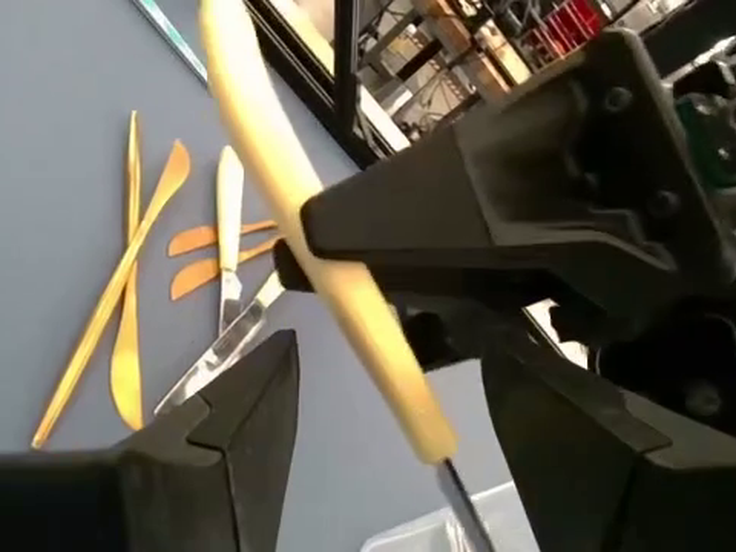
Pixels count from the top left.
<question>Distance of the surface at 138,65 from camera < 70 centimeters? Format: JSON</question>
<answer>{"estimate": true}</answer>
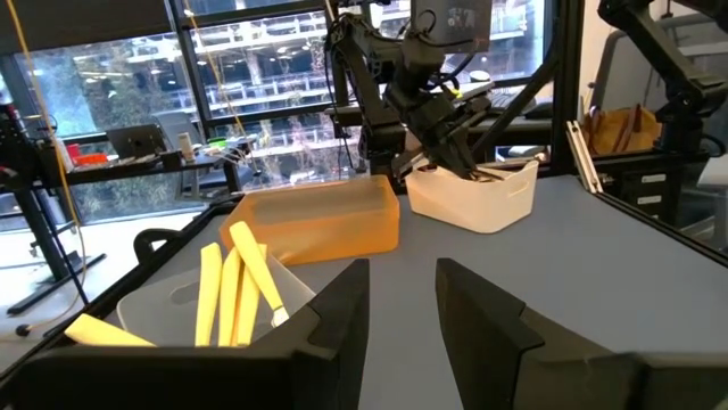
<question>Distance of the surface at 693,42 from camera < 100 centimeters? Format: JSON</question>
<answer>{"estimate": false}</answer>
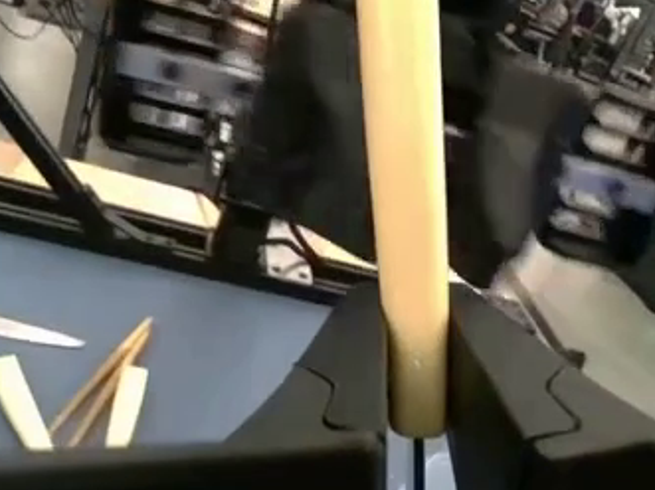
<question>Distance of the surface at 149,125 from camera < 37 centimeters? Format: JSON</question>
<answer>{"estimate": true}</answer>
